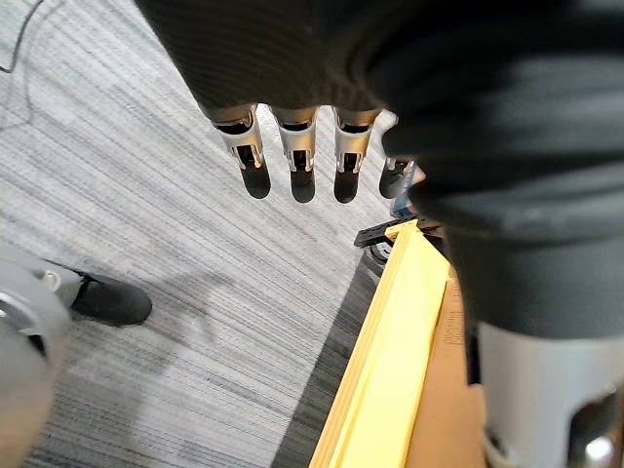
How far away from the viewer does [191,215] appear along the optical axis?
573mm

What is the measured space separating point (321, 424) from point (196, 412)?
0.274 metres

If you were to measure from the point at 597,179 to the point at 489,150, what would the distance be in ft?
0.048

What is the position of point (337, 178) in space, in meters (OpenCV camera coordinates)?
(0.010, -0.039, 0.174)

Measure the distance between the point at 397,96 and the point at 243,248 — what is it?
1.947ft

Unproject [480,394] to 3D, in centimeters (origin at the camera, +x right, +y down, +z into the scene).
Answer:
(26.4, 24.9, 48.7)

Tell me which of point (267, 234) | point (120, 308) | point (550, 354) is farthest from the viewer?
point (267, 234)

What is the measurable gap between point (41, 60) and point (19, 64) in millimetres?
31

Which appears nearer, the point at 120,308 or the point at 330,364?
the point at 120,308

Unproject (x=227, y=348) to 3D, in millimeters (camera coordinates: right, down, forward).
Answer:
(-180, 203, 568)

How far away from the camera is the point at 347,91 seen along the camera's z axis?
0.084 metres

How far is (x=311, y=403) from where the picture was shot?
64.5cm

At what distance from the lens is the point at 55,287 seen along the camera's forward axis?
11.53 inches

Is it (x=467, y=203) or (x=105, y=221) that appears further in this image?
(x=105, y=221)

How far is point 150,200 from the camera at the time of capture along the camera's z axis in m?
0.538

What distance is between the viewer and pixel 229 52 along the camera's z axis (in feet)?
0.229

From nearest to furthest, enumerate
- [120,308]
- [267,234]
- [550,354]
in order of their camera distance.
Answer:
[550,354], [120,308], [267,234]

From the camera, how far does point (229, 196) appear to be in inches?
24.53

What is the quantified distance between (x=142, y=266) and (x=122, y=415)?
0.238 m

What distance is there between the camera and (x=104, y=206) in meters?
0.498

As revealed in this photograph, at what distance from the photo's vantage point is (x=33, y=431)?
0.157 m

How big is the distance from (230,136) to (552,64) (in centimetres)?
11.3

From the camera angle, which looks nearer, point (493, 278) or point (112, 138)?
point (493, 278)
